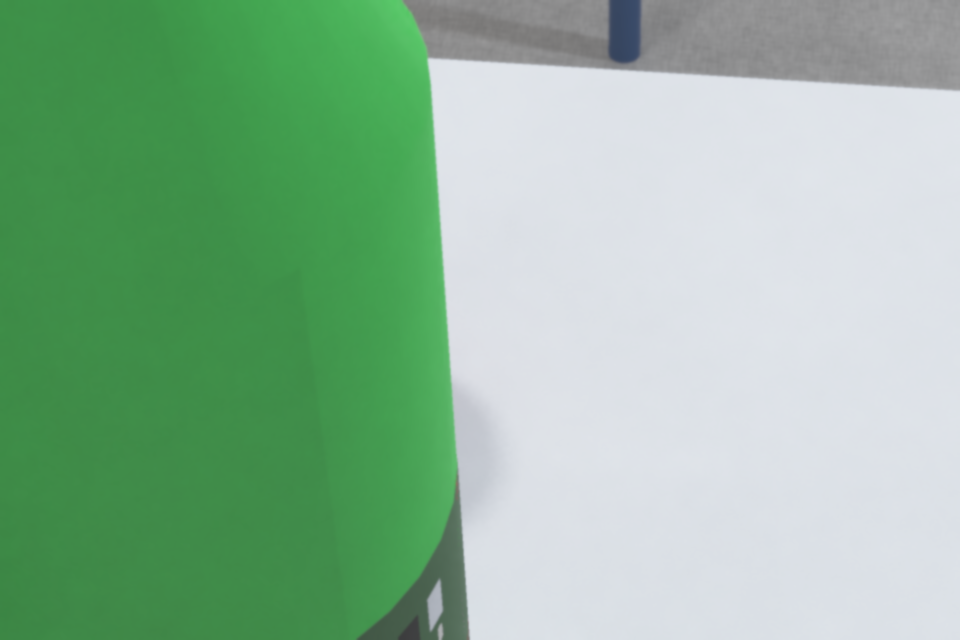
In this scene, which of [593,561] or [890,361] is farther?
[890,361]

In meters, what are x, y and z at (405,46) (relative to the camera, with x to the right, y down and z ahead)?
(-0.010, -0.036, 0.291)

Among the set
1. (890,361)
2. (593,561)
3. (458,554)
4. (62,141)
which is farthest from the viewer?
(890,361)

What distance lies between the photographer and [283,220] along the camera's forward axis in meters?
0.27

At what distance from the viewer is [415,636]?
0.34 metres

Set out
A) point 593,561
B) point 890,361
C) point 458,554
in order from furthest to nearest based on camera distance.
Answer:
point 890,361 > point 593,561 > point 458,554

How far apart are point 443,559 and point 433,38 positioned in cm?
162.3

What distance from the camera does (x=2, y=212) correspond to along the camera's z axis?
0.26 m

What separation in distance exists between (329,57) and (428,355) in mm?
55

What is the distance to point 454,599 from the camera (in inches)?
14.04

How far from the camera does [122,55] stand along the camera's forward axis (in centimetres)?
25.5

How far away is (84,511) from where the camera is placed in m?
0.29

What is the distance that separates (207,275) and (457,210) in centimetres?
35.5

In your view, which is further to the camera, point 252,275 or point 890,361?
point 890,361

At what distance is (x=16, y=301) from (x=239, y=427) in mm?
35

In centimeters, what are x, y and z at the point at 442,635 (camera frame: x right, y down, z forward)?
(-0.6, 5.0, 35.3)

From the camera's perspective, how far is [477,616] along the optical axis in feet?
1.71

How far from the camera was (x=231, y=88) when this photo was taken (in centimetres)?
26.2

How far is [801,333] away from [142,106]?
34.7cm

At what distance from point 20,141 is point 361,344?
0.06 m

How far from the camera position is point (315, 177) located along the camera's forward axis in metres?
0.27

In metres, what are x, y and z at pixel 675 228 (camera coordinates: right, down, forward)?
(0.054, -0.025, 0.610)

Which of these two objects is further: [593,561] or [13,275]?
[593,561]
